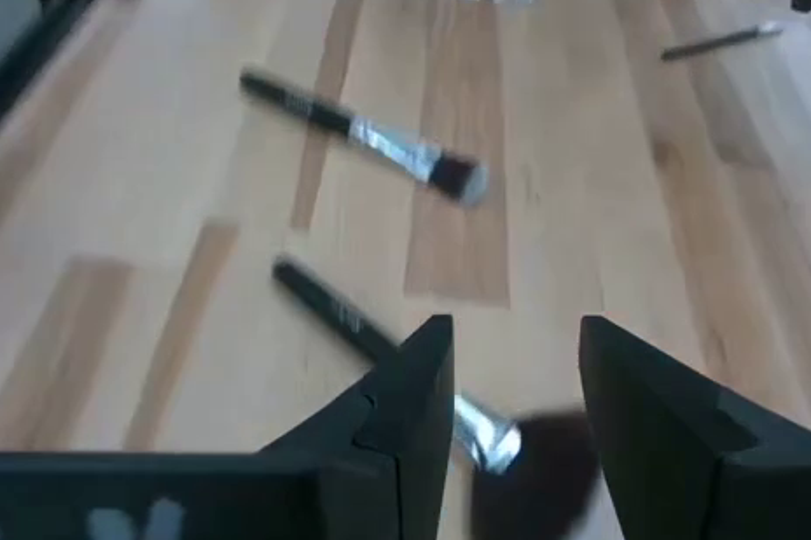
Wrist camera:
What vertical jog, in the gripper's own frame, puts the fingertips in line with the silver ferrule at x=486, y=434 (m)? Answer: Go 0.078 m down.
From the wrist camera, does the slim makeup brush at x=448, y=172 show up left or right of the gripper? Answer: For the slim makeup brush at x=448, y=172, it's left.
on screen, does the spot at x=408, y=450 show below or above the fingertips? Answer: In the picture, the spot at x=408, y=450 is below the fingertips.
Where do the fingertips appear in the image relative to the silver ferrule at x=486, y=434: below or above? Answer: The fingertips appear above the silver ferrule at x=486, y=434 in the image.
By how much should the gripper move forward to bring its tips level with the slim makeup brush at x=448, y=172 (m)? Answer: 0.167 m along the approach axis.
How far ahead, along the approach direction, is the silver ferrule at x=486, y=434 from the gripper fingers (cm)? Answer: Around 6.5 cm forward.
